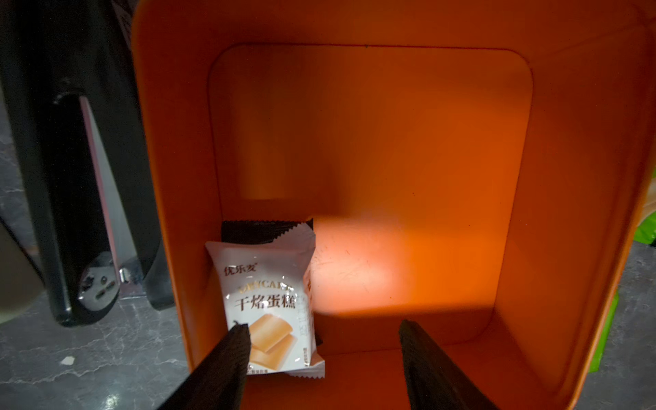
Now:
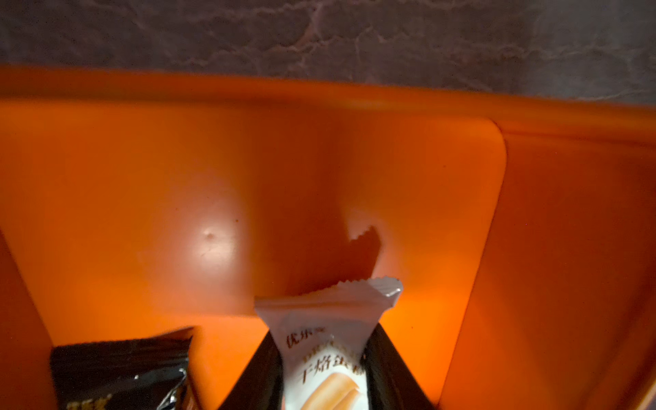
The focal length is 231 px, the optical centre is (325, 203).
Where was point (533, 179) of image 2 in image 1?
[554, 87]
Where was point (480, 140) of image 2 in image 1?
[513, 69]
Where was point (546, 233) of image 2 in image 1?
[567, 118]
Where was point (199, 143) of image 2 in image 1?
[331, 74]
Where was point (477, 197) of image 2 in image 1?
[513, 113]
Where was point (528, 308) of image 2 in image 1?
[561, 178]
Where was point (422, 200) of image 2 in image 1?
[473, 115]
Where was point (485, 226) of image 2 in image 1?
[521, 137]
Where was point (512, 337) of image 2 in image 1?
[552, 207]
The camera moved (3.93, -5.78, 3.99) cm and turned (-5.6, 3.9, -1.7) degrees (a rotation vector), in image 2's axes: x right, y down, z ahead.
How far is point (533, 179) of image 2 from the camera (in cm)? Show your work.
In image 1: (554, 87)
Lens distortion: small, but non-square pixels can throw off triangulation
Estimated depth ≈ 8.4 cm
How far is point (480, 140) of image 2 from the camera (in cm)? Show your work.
In image 1: (513, 69)
Lens distortion: small, but non-square pixels can throw off triangulation
Estimated depth ≈ 9.0 cm
